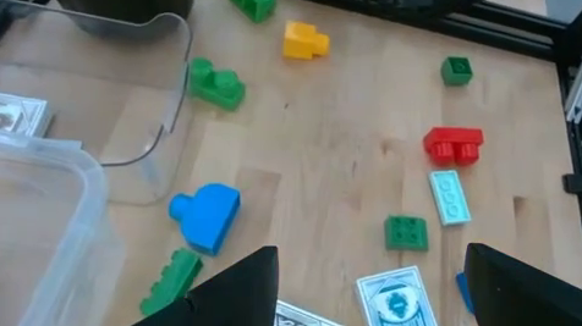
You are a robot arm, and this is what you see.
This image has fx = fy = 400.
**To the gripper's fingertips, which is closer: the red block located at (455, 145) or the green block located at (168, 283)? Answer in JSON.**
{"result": "green block"}

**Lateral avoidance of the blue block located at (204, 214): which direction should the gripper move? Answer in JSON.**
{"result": "right"}

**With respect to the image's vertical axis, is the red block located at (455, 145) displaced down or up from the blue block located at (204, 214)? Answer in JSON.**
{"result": "up"}

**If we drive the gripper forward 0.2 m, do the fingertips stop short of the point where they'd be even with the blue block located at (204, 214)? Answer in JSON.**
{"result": true}

